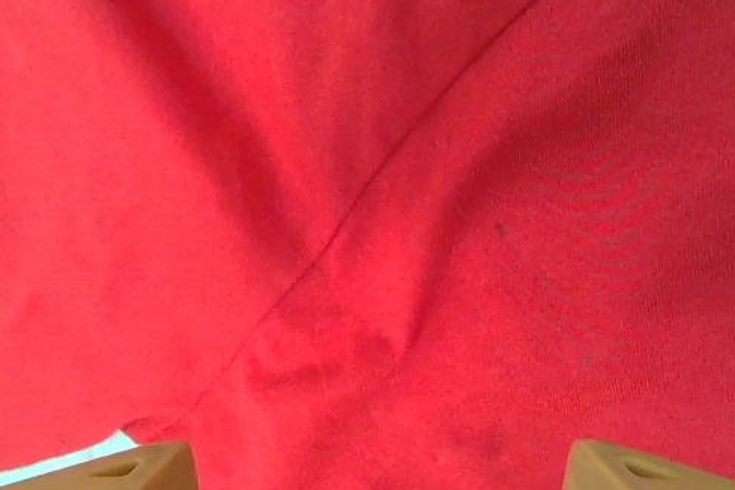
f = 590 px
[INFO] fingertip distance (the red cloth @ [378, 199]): 7 centimetres
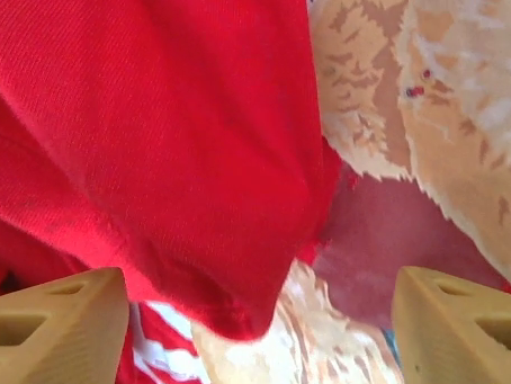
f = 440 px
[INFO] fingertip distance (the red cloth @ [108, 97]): 5 centimetres
